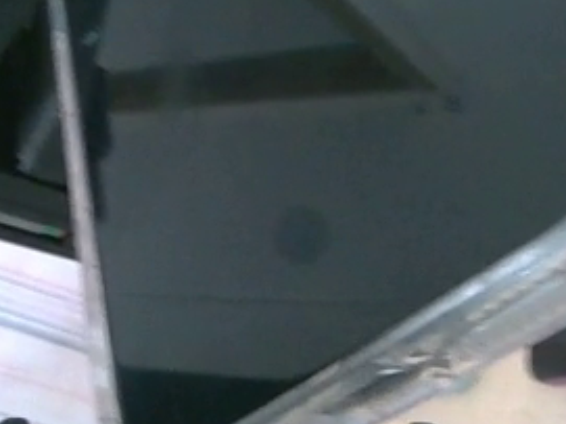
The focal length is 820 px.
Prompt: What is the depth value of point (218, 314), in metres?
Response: 0.091 metres.

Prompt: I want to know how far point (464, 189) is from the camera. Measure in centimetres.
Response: 7.2 centimetres.

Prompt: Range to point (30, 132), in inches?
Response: 6.5 inches.

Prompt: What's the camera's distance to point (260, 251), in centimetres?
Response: 8.9 centimetres.

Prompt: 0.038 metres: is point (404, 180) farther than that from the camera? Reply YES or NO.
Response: YES.

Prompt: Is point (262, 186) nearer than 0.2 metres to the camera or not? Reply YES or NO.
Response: YES.

